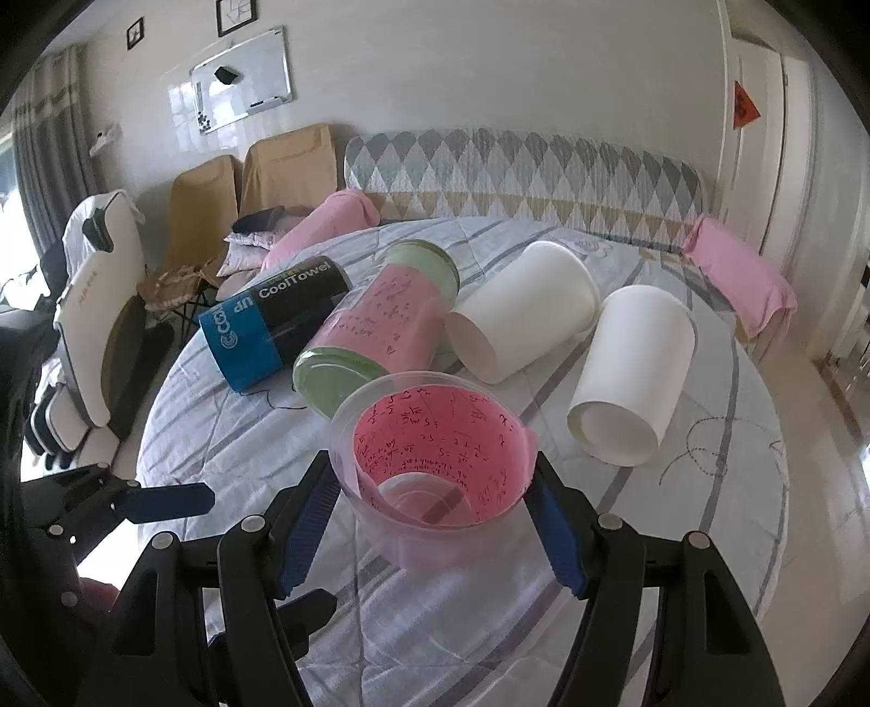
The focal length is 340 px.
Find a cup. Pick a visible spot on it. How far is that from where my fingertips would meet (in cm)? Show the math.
Where the fingertips would meet: at (432, 465), depth ≈ 12.9 cm
Cup: at (545, 298), depth ≈ 19.0 cm
Ahead = object depth - fingertip depth = 19.0 - 12.9 = 6.1 cm
Right of the fingertips ≈ 6.8 cm
Down from the fingertips ≈ -8.1 cm
Distance = √(ahead² + right² + down²) = √(6.1² + 6.8² + (-8.1)²) = 12.2 cm
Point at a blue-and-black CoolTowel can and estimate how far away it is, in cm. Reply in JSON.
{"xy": [258, 330], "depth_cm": 19.8}
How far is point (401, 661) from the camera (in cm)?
10.1
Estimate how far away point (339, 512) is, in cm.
15.5
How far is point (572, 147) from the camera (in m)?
1.01
